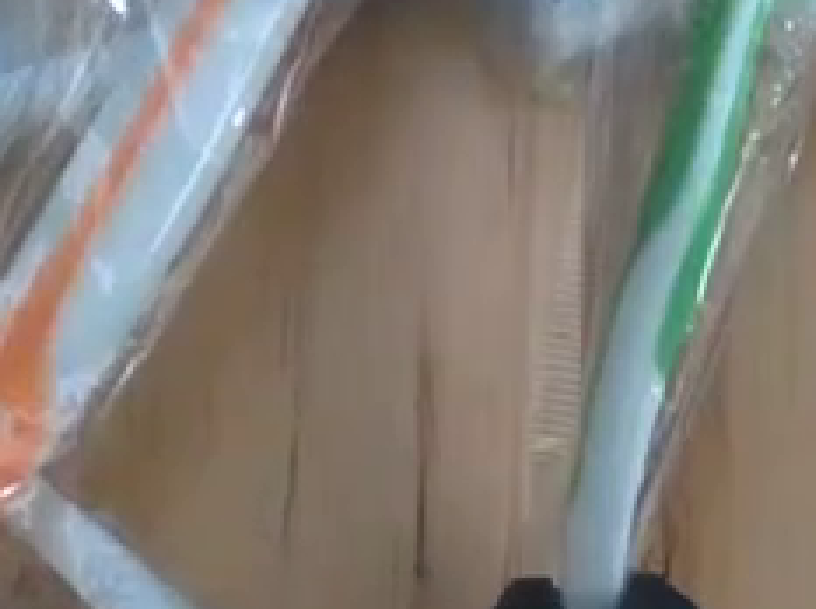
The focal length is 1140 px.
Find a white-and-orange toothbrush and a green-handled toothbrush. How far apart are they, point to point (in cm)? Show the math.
White-and-orange toothbrush: pixel (124, 225), depth ≈ 10.6 cm
Green-handled toothbrush: pixel (653, 299), depth ≈ 11.4 cm
Difference across the image ≈ 5.1 cm
Depth difference = 11.4 − 10.6 = 0.8 cm
Straight-line distance = √(difference across the image² + depth difference²) = √(5.1² + 0.8²) = 5.2 cm
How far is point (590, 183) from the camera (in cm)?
12.8
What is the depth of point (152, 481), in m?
0.121
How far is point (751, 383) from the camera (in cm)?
12.4
